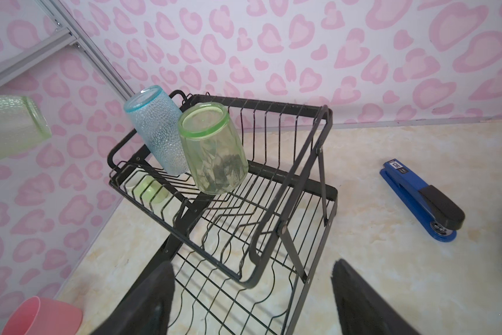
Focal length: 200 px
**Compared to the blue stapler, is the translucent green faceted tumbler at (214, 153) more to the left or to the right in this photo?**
Left.

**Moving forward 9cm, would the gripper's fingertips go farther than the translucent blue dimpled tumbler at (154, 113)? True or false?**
False.

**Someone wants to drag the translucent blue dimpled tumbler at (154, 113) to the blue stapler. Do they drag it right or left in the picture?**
Right.

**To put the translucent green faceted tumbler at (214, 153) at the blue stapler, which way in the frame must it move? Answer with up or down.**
Down.

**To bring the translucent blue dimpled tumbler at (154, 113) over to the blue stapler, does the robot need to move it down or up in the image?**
Down.

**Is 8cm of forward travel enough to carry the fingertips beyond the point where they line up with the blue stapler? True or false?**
False.

